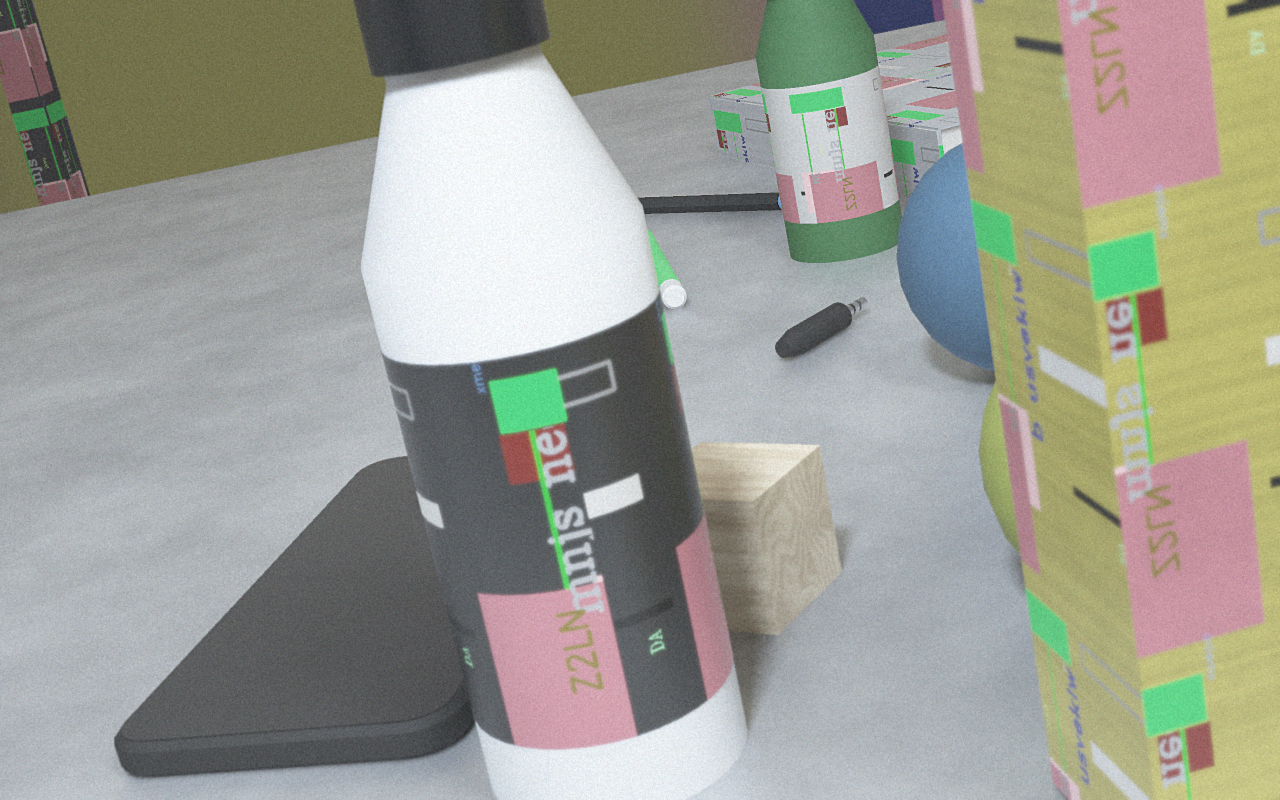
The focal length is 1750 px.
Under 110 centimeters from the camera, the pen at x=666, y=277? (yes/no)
Yes.

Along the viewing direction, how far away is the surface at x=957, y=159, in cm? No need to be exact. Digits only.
46

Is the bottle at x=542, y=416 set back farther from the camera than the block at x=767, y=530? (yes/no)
No.

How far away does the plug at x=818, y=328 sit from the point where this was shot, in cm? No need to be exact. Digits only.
54

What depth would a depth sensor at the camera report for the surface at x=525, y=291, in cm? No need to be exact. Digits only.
27

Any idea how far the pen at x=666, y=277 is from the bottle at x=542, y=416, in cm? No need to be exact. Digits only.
35

